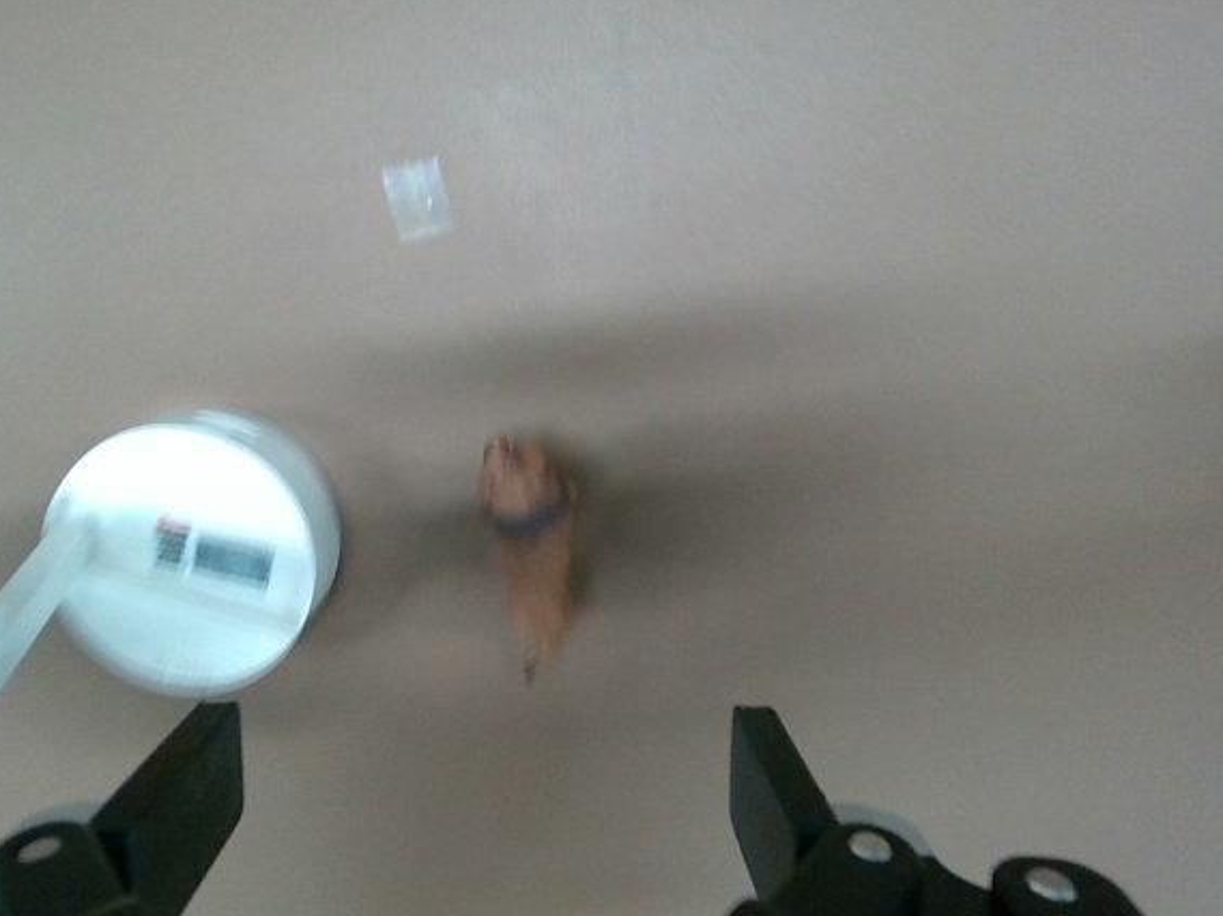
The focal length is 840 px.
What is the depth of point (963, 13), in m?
0.319
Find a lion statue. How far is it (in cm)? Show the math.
Position in the image: (536, 568)
Opposite edges: (498, 562), (576, 542)
Span in the image = sqrt((576 - 498)^2 + (562 - 542)^2) = 81 px
Physical span: about 3.3 cm
Depth = focal length * physical span / span in the image = 840 * 3.3 / 81 = 34.2 cm
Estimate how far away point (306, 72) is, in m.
0.336
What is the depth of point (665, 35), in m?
0.326
